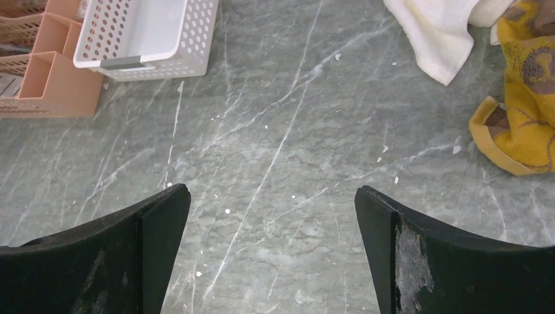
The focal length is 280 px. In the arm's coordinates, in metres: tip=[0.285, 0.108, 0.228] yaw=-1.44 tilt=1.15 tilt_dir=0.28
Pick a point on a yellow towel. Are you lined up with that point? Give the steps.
Yellow towel: pixel (513, 133)
Going straight down, the gripper lands at: (335, 214)
Error right in the picture ≈ 0.184 m
Error up in the picture ≈ 0.073 m
Picture right, in the arm's axes = (cos(yaw), sin(yaw)) = (cos(-1.44), sin(-1.44)) = (0.130, -0.991)
Picture up, in the arm's axes = (-sin(yaw), cos(yaw)) = (0.991, 0.130)
Move = error right × picture right + error up × picture up = 0.184 × (0.130, -0.991) + 0.073 × (0.991, 0.130) = (0.096, -0.173) m
Goal = tip + move = (0.285, 0.108) + (0.096, -0.173) = (0.381, -0.065) m
Length of the move = √(0.096² + (-0.173)²) = 0.198 m
Lined up (within 0.02 m)? 0.198 ≥ 0.02, so no
